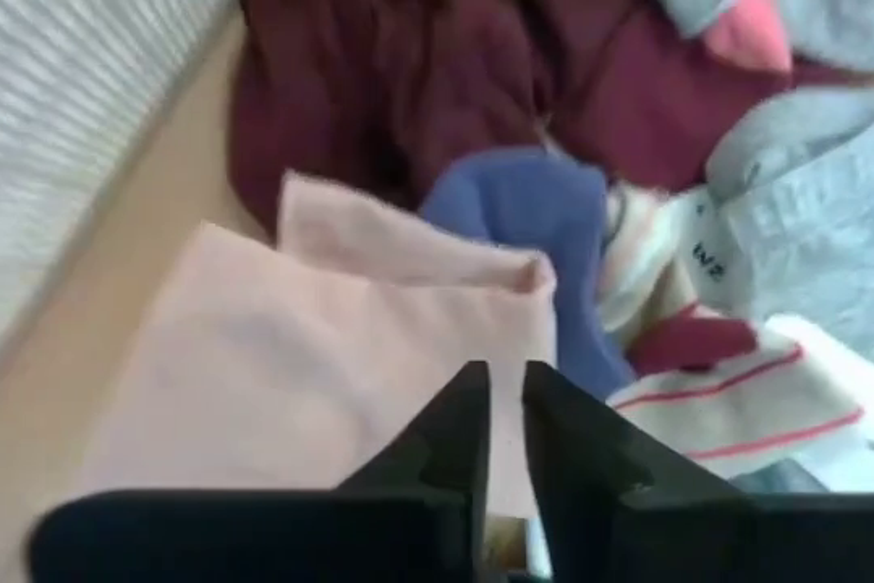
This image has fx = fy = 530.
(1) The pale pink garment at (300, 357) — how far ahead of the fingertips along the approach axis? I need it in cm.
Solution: 4.8
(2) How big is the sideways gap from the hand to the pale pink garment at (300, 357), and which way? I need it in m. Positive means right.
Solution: -0.060
